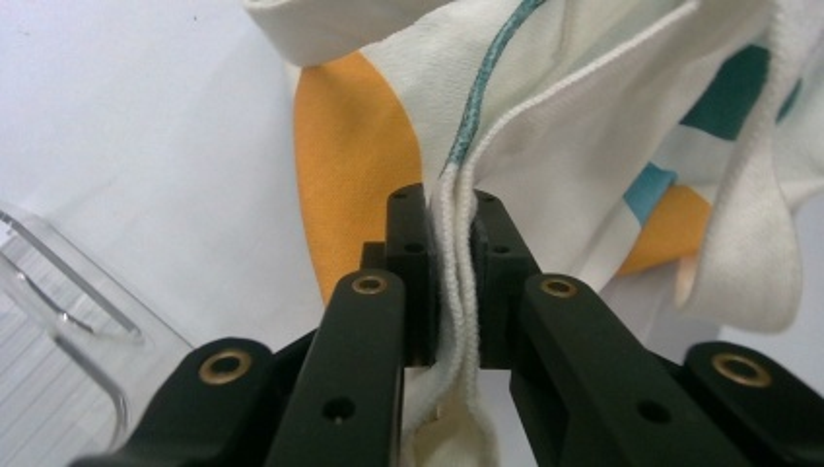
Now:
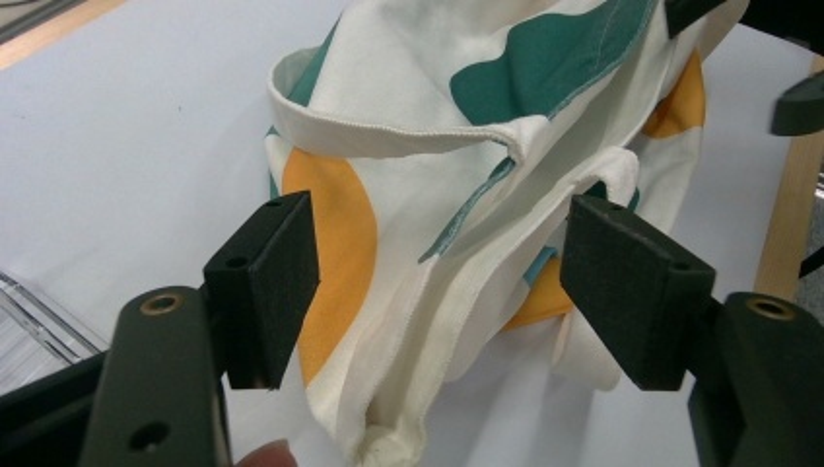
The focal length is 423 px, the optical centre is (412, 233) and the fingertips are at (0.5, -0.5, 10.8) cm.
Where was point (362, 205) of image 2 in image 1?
[396, 121]
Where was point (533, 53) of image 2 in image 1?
out of view
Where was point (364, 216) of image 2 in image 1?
[399, 137]
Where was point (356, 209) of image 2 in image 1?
[387, 127]
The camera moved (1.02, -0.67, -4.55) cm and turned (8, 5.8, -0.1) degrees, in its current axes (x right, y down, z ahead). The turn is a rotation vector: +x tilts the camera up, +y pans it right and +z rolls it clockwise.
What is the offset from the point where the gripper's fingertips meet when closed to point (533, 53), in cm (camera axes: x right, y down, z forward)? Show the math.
Match in image 1: out of view, so can't triangulate
Estimated depth ≈ 24.5 cm
Right of the camera = (x − centre x) × depth ÷ focal length = (533 − 412) × 24.5 ÷ 423 = 7.0 cm
Down from the camera = (y − centre y) × depth ÷ focal length = (53 − 233) × 24.5 ÷ 423 = -10.4 cm
Offset = (right, down, depth) − fingertips = (7.0, -10.4, 24.5) − (0.5, -0.5, 10.8) = (6.5, -9.9, 13.7) cm
Between the fingers? no
